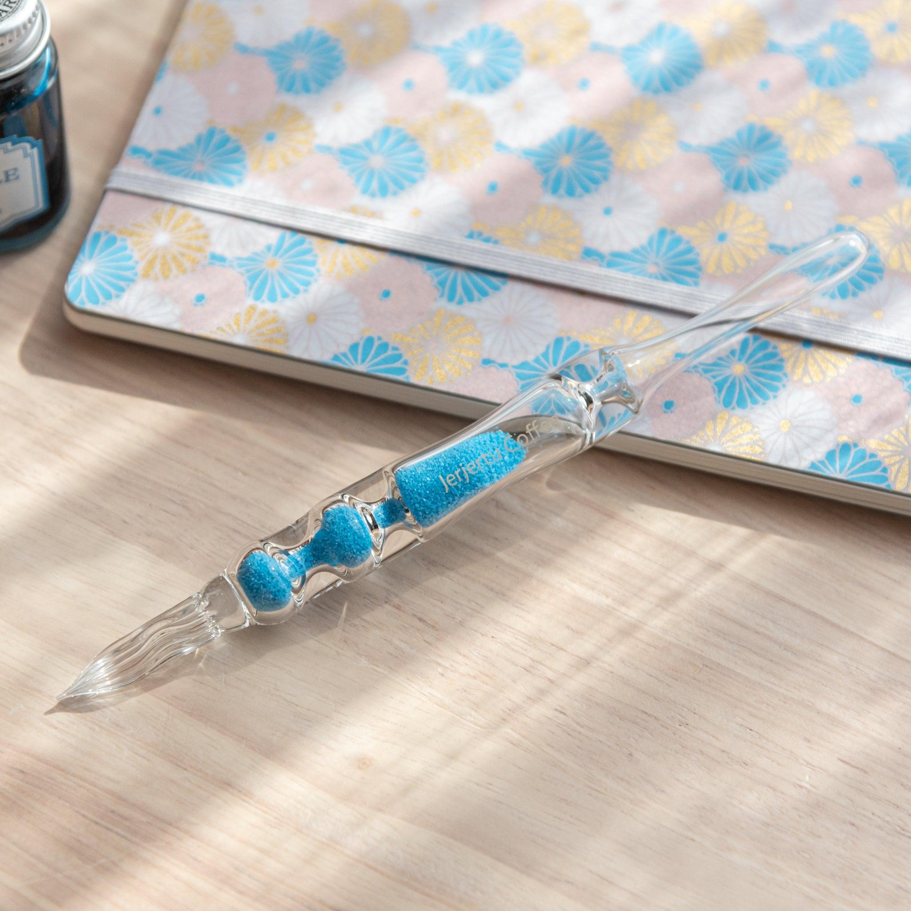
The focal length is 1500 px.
I'm wondering how far the pen tip at x=145, y=651 is from the glass dip pen at x=458, y=471. A rough figure will do. Tell me briefly.
My estimate is 6 cm.
Check: the pen tip nearer than 41 cm to camera?
Yes.
When you look at this picture and think about how far things are from the camera, which would you say is nearer, the glass dip pen at x=458, y=471 or point x=667, y=188? Tell me briefly.
The glass dip pen at x=458, y=471 is nearer.
The blue sand inside glass pen at x=414, y=490 from point x=202, y=779, distance? A rough figure will do. Tell me briefly.
My estimate is 6 cm.
At what distance from the camera does the blue sand inside glass pen at x=414, y=490 appear? A rough figure will do. Tell me briefly.
26 cm.
Point x=79, y=569: more than 60 cm from the lens or not?
No.
Give the depth of point x=202, y=779 relative to the camera. A rough figure will do. Tell me briefly.
About 25 cm.
How far away does point x=10, y=476 sit from the point where this was shot? A rough figure will do. Tell me briefly.
Around 27 cm.
